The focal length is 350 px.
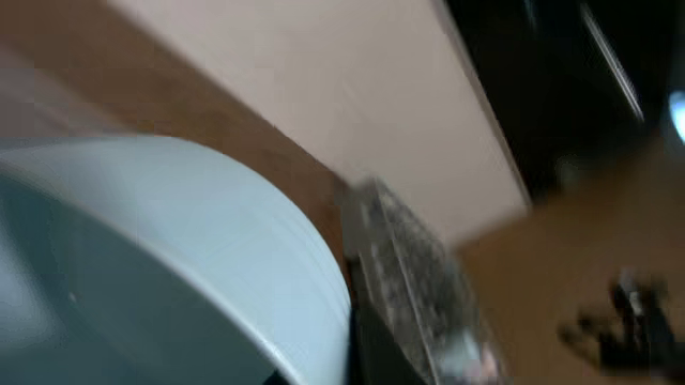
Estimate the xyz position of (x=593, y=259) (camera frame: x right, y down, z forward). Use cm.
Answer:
(71.6, 19.1, 99.3)

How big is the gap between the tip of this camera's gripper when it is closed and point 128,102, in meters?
0.417

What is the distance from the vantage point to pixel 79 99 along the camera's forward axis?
1.128 feet

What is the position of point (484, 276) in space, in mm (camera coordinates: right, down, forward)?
(463, 277, 1154)

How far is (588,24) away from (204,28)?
2.318 ft

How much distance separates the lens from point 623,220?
98.6 cm

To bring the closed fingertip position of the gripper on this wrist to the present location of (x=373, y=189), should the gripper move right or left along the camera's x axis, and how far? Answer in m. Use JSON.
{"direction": "right", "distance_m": 0.056}

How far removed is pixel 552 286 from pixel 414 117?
0.703 metres

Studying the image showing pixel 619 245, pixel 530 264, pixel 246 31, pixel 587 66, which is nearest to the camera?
pixel 246 31

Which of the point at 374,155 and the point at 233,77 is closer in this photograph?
the point at 233,77

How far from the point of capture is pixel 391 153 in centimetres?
81.5

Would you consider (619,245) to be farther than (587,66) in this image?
Yes

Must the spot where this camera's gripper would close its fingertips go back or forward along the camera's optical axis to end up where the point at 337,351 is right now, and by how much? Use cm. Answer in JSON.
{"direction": "back", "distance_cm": 2.7}

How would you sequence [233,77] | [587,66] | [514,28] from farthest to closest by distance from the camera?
1. [587,66]
2. [514,28]
3. [233,77]

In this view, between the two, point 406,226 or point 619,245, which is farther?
point 619,245

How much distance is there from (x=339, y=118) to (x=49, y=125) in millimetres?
475

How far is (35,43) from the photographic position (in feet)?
1.107

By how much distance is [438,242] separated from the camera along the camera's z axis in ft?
3.138

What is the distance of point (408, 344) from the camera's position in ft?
1.612

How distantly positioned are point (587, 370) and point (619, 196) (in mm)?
502

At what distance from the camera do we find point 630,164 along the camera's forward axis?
3.377 feet

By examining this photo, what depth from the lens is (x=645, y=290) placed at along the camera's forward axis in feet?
1.601

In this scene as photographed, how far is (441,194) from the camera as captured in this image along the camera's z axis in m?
1.005

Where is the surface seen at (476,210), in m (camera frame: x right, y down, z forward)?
(0.429, 0.055, 1.133)

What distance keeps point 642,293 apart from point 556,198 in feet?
2.279

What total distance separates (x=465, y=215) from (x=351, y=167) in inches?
20.09

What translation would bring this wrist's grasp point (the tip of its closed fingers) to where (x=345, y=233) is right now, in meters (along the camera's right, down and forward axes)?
(0.001, 0.044, 0.572)
